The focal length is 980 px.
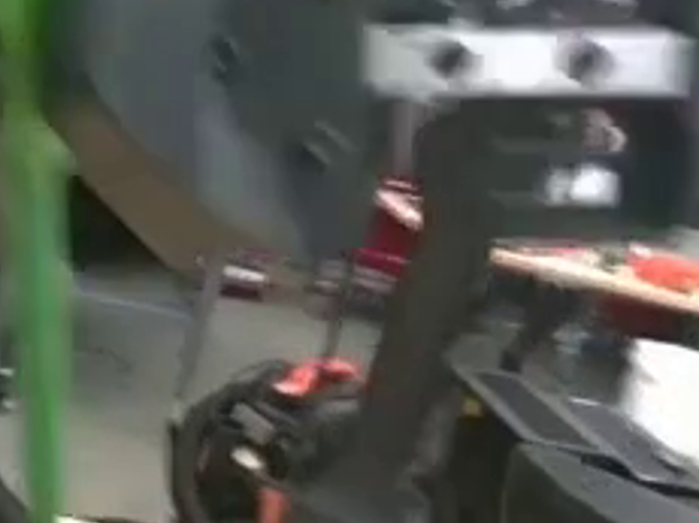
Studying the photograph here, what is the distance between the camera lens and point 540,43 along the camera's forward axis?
0.535 ft

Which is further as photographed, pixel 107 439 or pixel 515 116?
pixel 107 439

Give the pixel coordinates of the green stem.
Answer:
(40,461)

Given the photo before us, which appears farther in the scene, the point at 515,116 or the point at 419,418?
the point at 419,418

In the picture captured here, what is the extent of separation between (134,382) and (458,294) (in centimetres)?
267.2

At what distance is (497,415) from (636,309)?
138.3cm

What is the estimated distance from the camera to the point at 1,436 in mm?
2530

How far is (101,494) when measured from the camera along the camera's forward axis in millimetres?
2393

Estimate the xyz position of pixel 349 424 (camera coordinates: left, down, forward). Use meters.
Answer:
(0.002, 0.096, 0.578)

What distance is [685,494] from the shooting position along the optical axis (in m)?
2.273

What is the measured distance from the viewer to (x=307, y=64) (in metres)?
0.141

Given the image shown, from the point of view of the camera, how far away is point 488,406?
8.003 feet

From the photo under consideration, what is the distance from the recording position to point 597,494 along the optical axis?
0.096 m

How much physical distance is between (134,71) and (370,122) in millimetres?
58

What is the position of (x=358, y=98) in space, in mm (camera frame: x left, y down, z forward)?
(-1, -23, 145)

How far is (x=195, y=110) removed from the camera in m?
0.110

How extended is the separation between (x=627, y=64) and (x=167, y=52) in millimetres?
90
